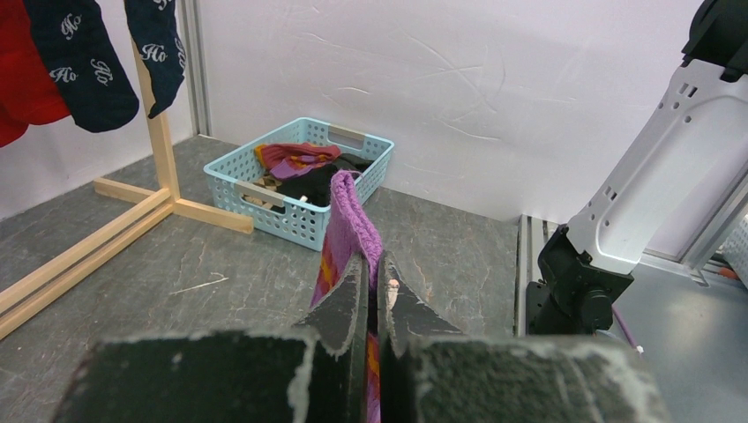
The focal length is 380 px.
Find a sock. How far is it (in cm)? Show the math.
Pixel: (152, 18)
Edges: (142, 58), (184, 50)
Size in the image = √((184 - 142)² + (58 - 50)²) = 43 px
True size ≈ 3.9 cm
Distance = focal length × true size / size in the image = 380 × 3.9 / 43 = 34.5 cm
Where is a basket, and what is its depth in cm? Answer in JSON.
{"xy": [370, 145], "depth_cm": 75.4}
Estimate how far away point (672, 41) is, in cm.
54.6
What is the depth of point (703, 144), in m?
0.31
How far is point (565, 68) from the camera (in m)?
0.60
